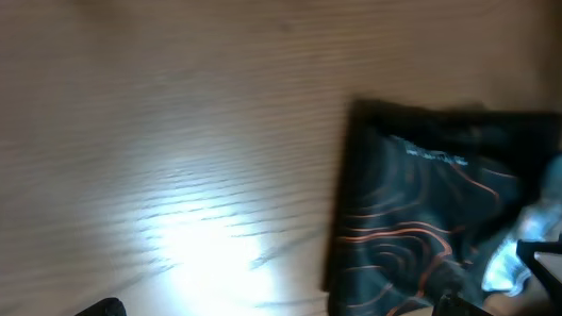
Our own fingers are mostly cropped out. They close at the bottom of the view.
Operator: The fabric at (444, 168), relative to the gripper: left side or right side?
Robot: Right!
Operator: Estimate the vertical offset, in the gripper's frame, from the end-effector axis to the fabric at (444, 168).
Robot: Down by 2.8 centimeters.
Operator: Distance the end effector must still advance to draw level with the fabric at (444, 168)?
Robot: Roughly 17.5 centimeters.
